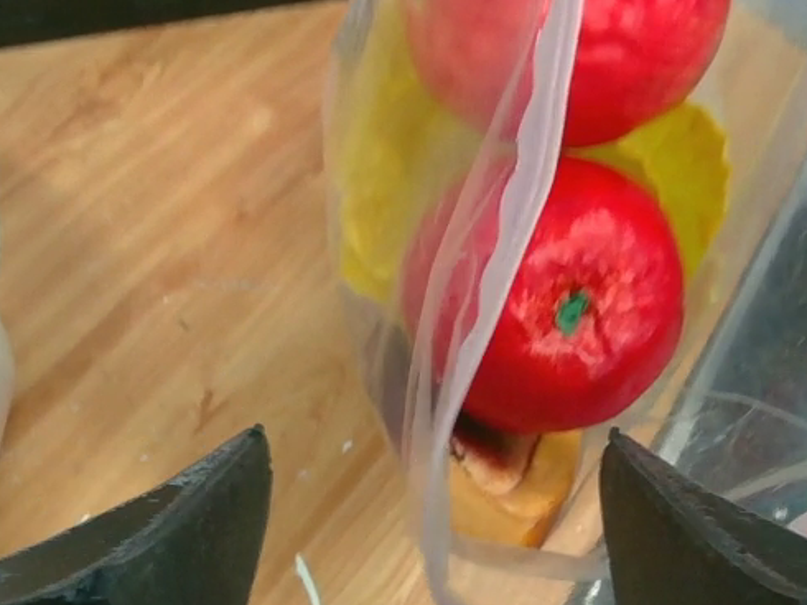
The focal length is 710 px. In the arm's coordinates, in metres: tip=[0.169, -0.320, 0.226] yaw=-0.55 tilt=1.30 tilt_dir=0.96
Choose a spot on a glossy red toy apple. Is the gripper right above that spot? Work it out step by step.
Glossy red toy apple: at (572, 299)
Going straight down, the gripper lands at: (340, 571)
Error right in the image ~ 0.030 m
Error up in the image ~ 0.036 m
Image right, in the arm's axes = (cos(yaw), sin(yaw)) = (cos(-0.55), sin(-0.55)) = (0.853, -0.523)
Image up, in the arm's axes = (-sin(yaw), cos(yaw)) = (0.523, 0.853)
Move = error right * image right + error up * image up = 0.030 * (0.853, -0.523) + 0.036 * (0.523, 0.853) = (0.044, 0.015) m
New position = tip + move = (0.169, -0.320) + (0.044, 0.015) = (0.213, -0.305) m
Length of the move = sqrt(0.044**2 + 0.015**2) = 0.046 m
Lined up (within 0.02 m)? 0.046 >= 0.02, so no
